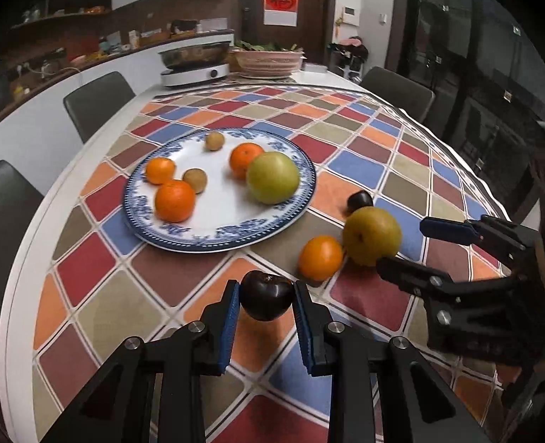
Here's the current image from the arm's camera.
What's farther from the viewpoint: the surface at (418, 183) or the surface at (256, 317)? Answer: surface at (418, 183)
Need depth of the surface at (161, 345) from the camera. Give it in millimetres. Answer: 63
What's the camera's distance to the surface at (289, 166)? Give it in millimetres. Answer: 188
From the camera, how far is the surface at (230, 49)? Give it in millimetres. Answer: 599
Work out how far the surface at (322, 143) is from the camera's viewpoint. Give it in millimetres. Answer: 305
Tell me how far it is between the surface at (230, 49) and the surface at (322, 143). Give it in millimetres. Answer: 631
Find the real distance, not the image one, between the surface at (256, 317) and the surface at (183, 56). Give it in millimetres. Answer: 753
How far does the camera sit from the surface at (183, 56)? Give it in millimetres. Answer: 504
